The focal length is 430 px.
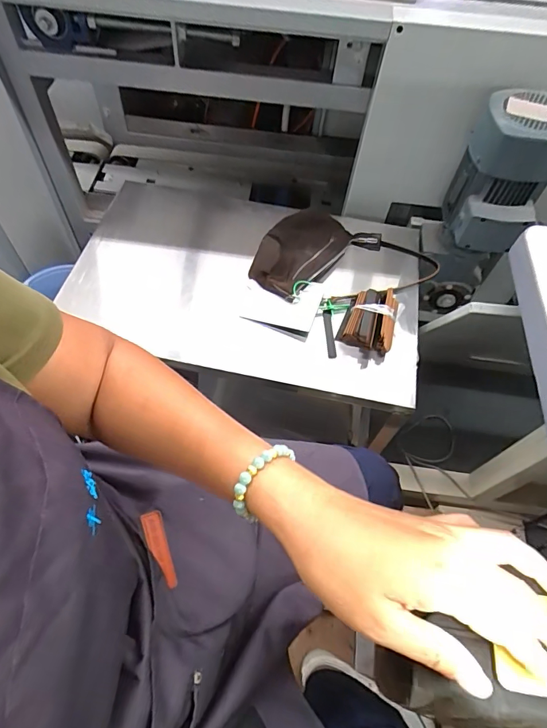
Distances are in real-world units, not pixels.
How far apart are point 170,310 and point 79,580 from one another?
74.4cm

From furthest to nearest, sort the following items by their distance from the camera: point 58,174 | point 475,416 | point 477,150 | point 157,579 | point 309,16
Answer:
1. point 475,416
2. point 58,174
3. point 477,150
4. point 309,16
5. point 157,579

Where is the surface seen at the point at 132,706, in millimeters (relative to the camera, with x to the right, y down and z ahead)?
(-101, 246, 302)

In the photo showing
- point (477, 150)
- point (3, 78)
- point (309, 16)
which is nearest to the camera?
point (309, 16)

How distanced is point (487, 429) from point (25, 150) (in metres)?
1.42

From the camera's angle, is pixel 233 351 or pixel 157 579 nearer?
pixel 157 579

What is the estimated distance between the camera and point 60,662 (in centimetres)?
20.4

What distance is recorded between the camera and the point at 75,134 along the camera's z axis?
1.46m

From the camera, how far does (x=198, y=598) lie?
0.40 m

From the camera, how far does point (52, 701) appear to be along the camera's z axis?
0.636ft

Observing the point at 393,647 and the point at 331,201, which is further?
the point at 331,201

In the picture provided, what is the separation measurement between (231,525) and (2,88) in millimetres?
1034

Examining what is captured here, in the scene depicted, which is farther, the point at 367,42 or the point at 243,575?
the point at 367,42

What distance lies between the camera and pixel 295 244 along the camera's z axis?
88.1cm

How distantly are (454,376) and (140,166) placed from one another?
120.7 cm

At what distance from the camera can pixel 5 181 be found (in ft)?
3.43

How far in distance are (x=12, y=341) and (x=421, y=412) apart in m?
1.21

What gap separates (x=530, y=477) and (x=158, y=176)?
1320 millimetres

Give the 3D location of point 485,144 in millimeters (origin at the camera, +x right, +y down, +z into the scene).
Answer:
(368, -382, 771)

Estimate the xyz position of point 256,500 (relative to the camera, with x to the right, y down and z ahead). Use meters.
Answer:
(-0.011, 0.083, 0.260)

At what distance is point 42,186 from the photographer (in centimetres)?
109.0

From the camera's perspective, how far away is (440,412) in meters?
1.30

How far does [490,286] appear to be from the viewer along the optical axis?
1191mm
